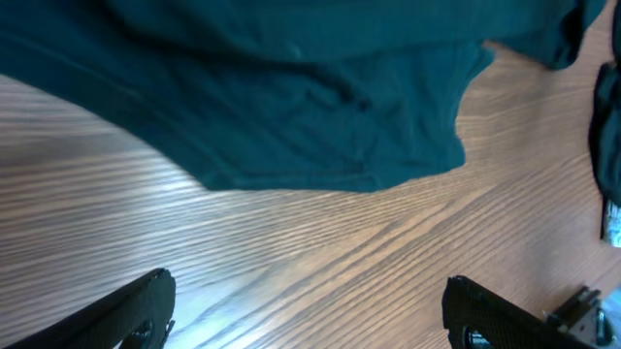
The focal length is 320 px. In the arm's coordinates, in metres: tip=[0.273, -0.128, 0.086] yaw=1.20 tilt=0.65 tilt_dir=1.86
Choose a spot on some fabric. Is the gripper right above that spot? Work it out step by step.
Fabric: pixel (289, 93)
Spot straight below the gripper: (220, 222)
Gap right in the image: about 0.042 m
Gap up in the image: about 0.075 m
Image right, in the arm's axes = (cos(yaw), sin(yaw)) = (cos(1.20), sin(1.20)) = (0.362, 0.932)
Image up, in the arm's axes = (-sin(yaw), cos(yaw)) = (-0.932, 0.362)
Move = gap right * image right + gap up * image up = 0.042 * (0.362, 0.932) + 0.075 * (-0.932, 0.362) = (-0.055, 0.066) m
New position = tip + move = (0.273, -0.128) + (-0.055, 0.066) = (0.218, -0.062) m
Length of the move = sqrt((-0.055)^2 + 0.066^2) = 0.086 m
Lined up (within 0.02 m)? 0.086 >= 0.02, so no
